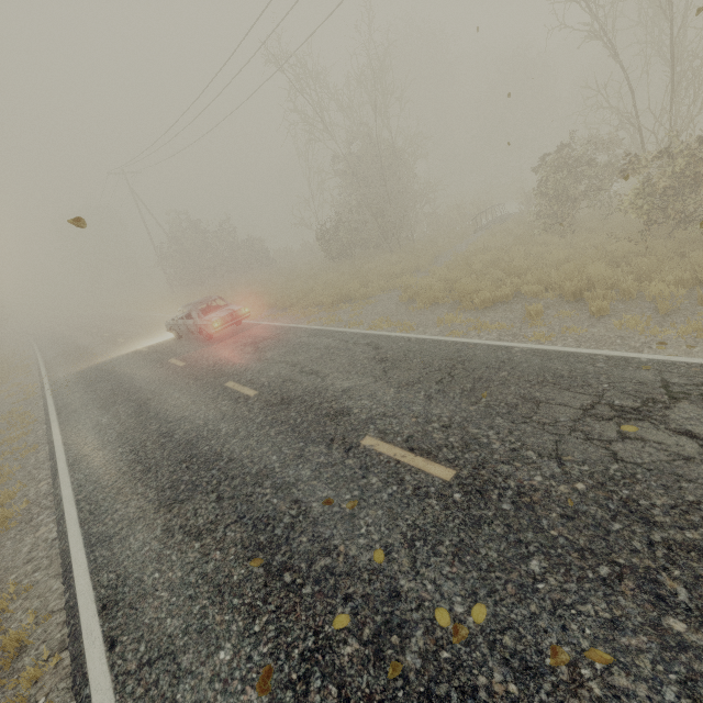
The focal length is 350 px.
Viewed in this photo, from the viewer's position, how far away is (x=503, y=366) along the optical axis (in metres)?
6.11

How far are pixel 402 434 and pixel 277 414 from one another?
8.73 feet

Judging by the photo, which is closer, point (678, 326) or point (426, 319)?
point (678, 326)

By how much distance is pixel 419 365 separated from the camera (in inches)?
275

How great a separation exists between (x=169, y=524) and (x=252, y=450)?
1.49m

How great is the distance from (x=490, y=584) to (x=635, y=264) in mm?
9928

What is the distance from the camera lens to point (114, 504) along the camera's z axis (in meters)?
5.64

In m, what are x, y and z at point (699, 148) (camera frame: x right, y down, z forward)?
(8.74, -5.09, 8.84)

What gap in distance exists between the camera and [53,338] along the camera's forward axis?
98.5 ft

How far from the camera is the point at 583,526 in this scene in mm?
3158

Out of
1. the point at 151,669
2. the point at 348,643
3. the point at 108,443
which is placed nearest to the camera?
the point at 348,643

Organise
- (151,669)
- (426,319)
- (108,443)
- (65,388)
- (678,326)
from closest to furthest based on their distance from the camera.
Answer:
(151,669) → (678,326) → (108,443) → (426,319) → (65,388)

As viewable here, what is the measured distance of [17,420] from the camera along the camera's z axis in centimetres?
1201

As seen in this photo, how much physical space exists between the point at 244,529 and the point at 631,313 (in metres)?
7.95

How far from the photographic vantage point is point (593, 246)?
38.3 ft

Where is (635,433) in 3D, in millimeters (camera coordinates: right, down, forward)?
(3206, 924, 3969)

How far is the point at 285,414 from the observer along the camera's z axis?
21.5 feet

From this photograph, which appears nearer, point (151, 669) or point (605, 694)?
point (605, 694)

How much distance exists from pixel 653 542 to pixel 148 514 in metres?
5.95

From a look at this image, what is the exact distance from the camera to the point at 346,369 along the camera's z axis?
768 cm

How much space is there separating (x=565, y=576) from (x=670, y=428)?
2304 millimetres

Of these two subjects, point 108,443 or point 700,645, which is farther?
point 108,443

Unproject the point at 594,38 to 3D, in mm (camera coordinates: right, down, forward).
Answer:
(7409, -9516, 10703)
